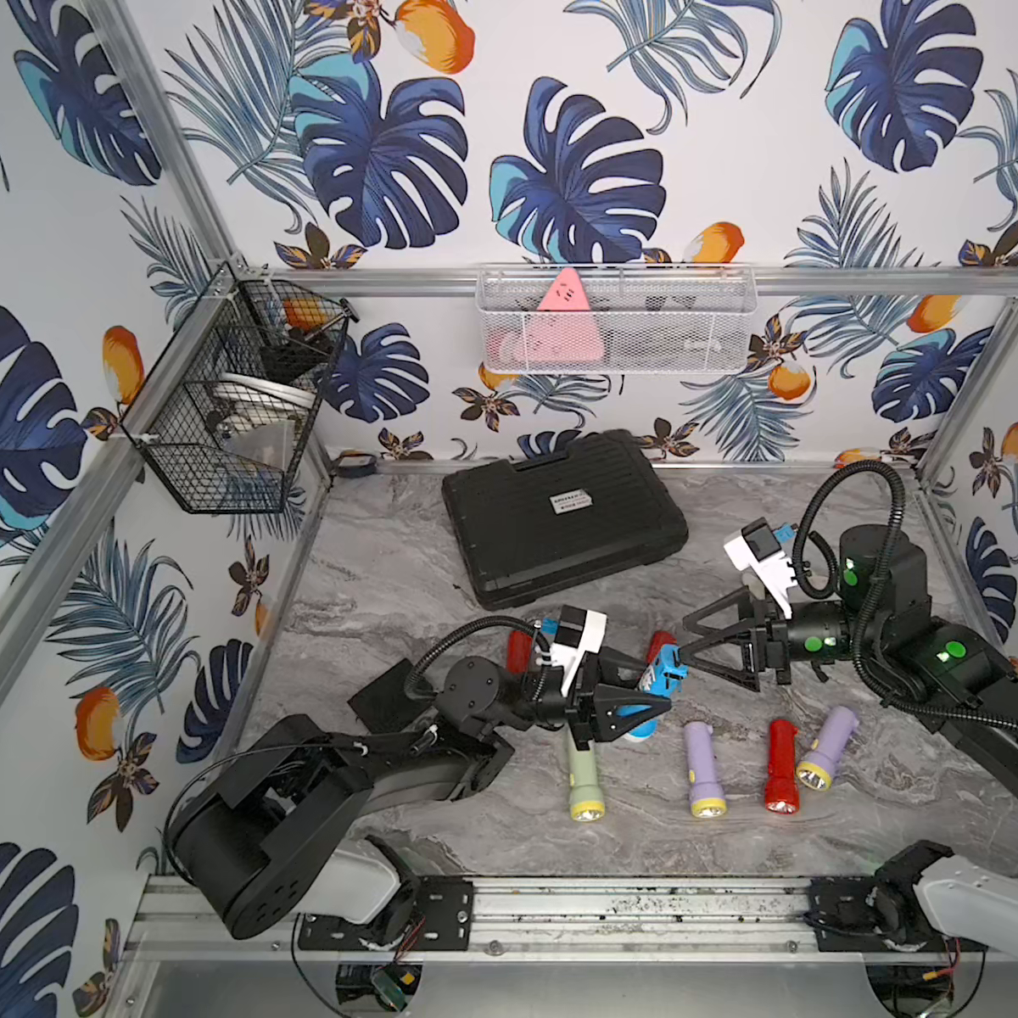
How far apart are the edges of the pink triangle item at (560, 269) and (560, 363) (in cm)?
13.1
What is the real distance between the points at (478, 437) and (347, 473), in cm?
26.5
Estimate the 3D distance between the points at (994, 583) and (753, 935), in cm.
71.2
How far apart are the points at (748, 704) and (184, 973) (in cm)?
77.6
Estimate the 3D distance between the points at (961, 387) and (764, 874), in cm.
88.0
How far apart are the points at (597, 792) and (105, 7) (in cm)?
106.9
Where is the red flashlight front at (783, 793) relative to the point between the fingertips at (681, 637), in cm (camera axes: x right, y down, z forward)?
15.7, 23.1, 17.7
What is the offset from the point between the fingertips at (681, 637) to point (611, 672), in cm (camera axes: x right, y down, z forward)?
-7.1, 4.4, 3.9
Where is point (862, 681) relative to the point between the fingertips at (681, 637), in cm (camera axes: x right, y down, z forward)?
14.4, 2.4, -9.4
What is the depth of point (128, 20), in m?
0.718
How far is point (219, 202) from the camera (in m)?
0.874
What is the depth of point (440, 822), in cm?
83.4
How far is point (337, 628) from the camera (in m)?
1.021
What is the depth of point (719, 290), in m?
0.950
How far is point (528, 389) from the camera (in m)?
1.151
